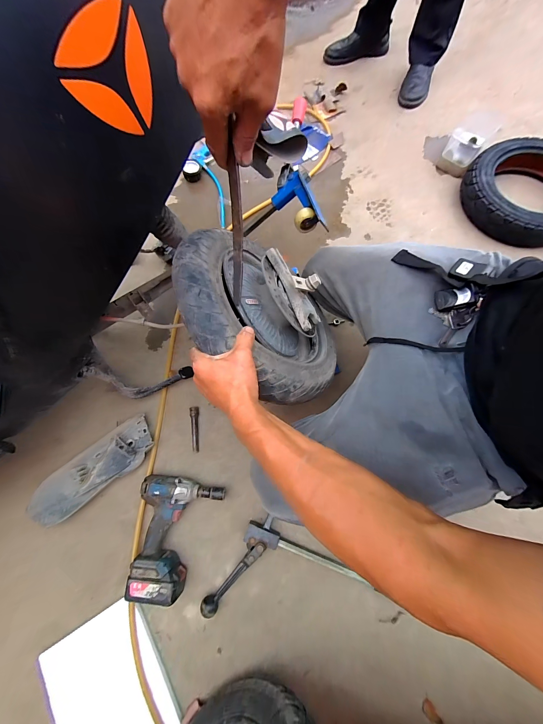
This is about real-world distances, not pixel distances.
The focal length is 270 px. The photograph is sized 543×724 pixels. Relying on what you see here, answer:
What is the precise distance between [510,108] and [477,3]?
70.5 centimetres

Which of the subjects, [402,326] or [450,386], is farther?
[402,326]

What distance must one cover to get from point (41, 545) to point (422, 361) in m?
0.990

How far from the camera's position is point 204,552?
2.147 feet

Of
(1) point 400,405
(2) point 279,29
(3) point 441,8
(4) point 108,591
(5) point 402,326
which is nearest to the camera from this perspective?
(2) point 279,29

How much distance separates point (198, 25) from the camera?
0.645 ft

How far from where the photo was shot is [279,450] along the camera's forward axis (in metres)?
0.293

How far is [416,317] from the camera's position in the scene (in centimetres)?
48.4

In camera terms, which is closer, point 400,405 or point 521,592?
point 521,592

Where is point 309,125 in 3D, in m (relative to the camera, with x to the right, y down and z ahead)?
(0.155, -0.957, 1.076)

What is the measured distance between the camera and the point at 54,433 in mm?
769

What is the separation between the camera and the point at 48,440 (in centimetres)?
76.7

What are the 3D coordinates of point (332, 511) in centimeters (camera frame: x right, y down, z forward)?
(5.6, 13.7, 24.4)

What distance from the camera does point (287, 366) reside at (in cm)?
42.8

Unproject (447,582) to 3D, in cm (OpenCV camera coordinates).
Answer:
(13.0, 16.3, 19.7)

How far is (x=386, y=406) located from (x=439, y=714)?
0.754 m

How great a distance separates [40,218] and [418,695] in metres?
1.151

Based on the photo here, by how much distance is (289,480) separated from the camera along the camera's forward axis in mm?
278

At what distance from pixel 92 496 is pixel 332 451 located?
694 mm

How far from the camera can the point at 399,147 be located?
1018 mm

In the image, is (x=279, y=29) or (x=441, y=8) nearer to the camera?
(x=279, y=29)

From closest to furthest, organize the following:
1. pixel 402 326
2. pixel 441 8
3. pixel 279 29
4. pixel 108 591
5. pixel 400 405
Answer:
pixel 279 29 → pixel 400 405 → pixel 402 326 → pixel 108 591 → pixel 441 8

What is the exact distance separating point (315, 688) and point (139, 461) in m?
0.645
